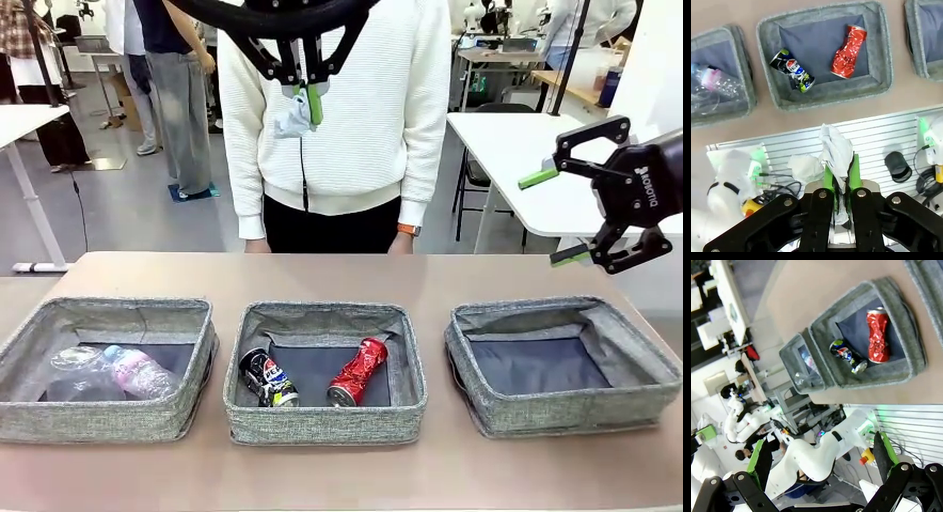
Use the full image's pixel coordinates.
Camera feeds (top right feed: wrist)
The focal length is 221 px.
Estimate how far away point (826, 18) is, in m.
0.503
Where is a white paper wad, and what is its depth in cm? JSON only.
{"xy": [834, 147], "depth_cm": 13.1}
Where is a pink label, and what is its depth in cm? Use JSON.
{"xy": [707, 75], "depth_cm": 49.2}
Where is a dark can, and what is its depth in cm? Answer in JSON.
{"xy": [791, 69], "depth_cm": 50.5}
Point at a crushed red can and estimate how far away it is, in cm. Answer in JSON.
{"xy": [848, 50], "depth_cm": 49.7}
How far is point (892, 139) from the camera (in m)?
0.820
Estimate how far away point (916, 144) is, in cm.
83.4
